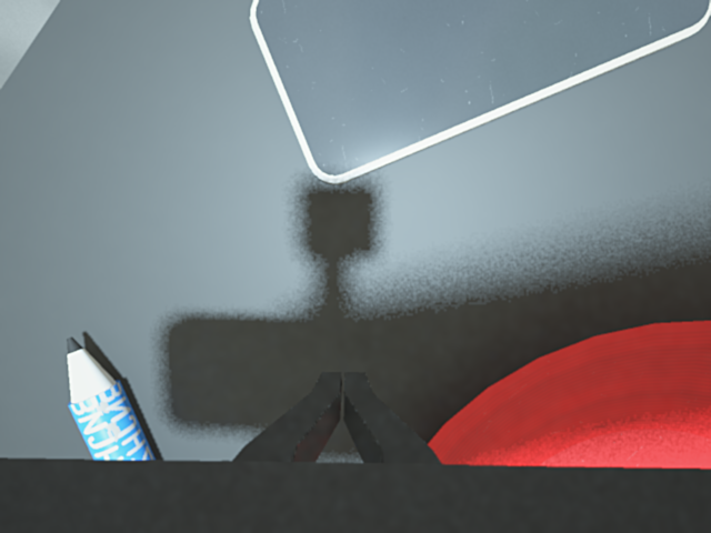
What's nearer the camera in this picture, the surface at (49, 453) or the phone at pixel (441, 64)?
the phone at pixel (441, 64)
How far does the marker at pixel (103, 410) lie from the point of view of this shot?
about 0.135 m
Tell me the distance from the viewpoint to the surface at (166, 71).
about 0.132 m
Distance of the surface at (647, 426) from camera < 0.08 m? Return a boolean.
false
Give me the depth of the surface at (701, 456).
about 0.140 m
Where along the depth axis is the surface at (586, 291), counting from the camera?
about 0.137 m
Give the 3D distance separating the phone at pixel (441, 64) and the marker at pixel (103, 410).
about 0.174 m
